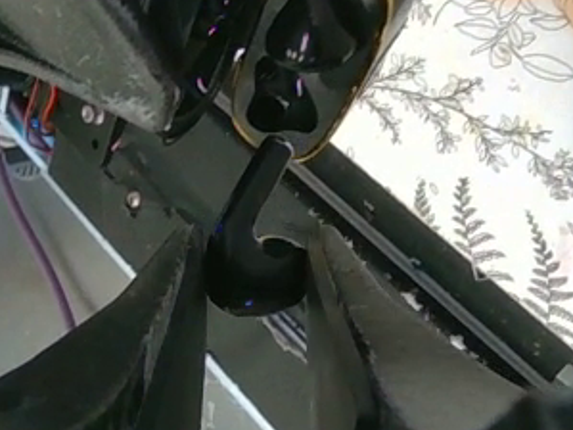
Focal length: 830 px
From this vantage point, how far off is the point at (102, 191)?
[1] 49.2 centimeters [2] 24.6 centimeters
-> 1
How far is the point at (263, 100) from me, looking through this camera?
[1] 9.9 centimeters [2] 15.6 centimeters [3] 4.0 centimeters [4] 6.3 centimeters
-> 2
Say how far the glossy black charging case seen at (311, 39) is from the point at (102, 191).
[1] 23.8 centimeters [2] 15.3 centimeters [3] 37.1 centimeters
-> 3
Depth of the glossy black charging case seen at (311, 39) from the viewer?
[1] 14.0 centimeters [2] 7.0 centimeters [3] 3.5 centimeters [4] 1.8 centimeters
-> 1
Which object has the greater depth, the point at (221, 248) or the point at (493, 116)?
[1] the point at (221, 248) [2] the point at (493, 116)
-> 2
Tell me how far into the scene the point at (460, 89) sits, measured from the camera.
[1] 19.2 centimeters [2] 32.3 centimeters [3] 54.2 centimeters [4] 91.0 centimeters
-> 2
